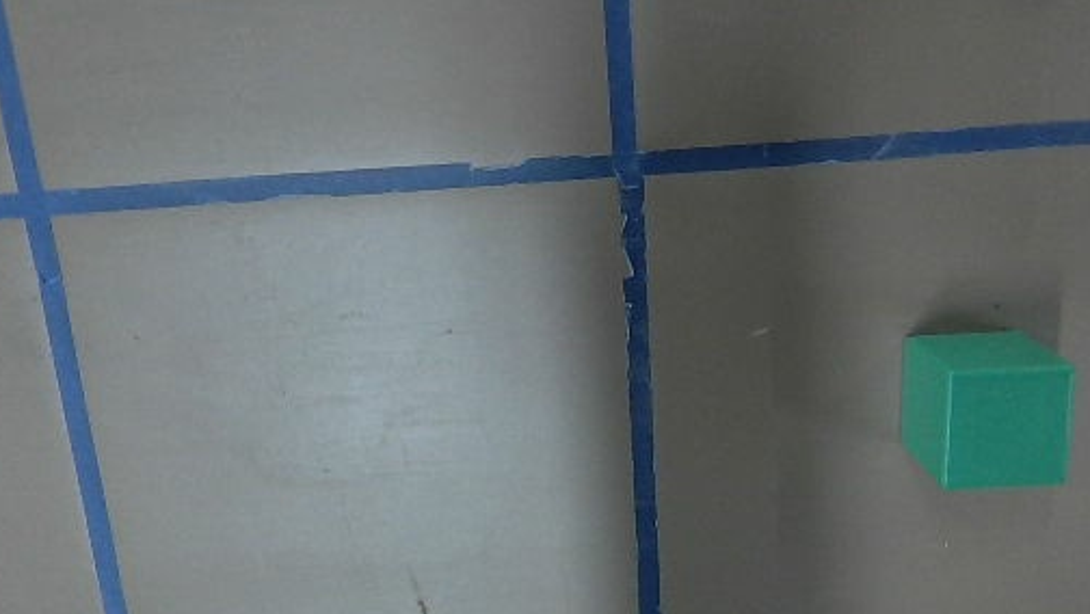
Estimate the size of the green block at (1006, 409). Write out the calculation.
Physical size ~ 6.3 cm
Opposite edges: (902, 409), (1071, 409)
Apparent size = 1071 - 902 = 169 px
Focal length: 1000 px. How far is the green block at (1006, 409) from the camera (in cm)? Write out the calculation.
Depth = focal length * physical size / apparent size = 1000 * 6.3 / 169 = 37.3 cm
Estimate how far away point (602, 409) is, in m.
0.430
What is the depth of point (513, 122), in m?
0.397
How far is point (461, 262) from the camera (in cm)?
41.2
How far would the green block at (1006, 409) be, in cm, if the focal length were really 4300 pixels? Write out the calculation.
Depth = focal length * physical size / apparent size = 4300 * 6.3 / 169 = 160.3 cm
